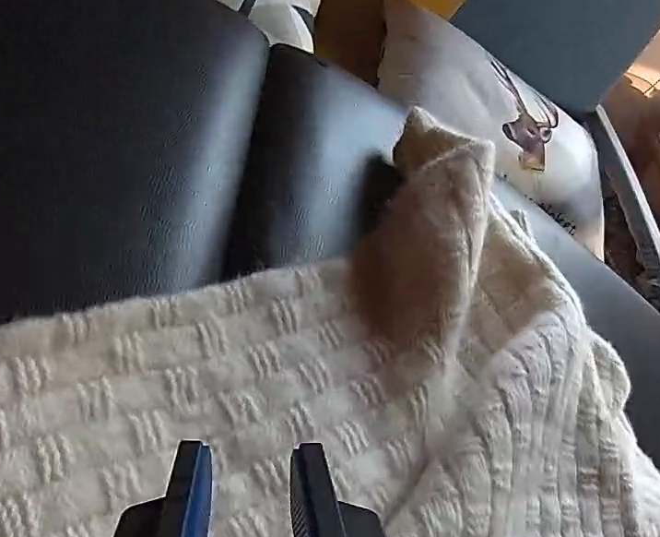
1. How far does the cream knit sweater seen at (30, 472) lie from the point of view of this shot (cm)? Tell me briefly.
16.4 centimeters or so.
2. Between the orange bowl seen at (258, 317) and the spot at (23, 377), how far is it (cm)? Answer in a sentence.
I don't see an orange bowl.
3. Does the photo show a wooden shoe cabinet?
nope
